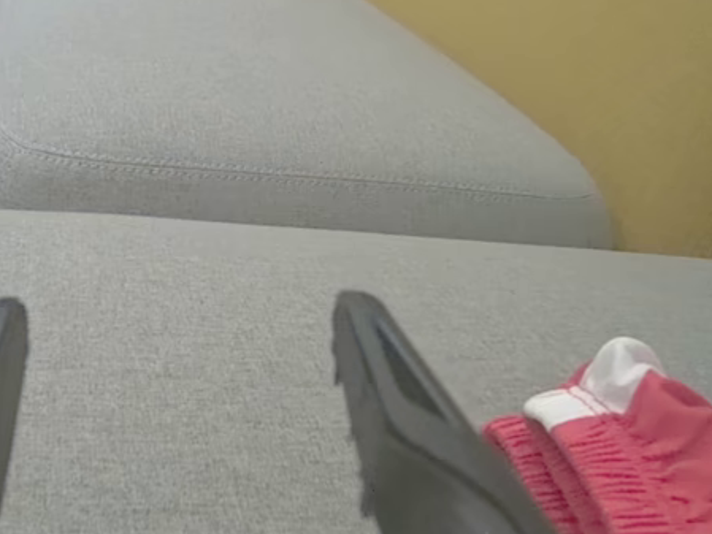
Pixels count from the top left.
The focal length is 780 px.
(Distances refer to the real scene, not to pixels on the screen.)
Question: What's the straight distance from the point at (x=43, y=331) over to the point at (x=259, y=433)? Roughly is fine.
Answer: 9 centimetres.

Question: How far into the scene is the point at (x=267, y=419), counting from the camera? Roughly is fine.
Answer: 28 centimetres.

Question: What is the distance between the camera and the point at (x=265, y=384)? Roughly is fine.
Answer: 29 centimetres.

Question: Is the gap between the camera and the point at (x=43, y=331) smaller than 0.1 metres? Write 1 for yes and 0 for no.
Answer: 0

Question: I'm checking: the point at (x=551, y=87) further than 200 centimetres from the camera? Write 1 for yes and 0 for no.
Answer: 0

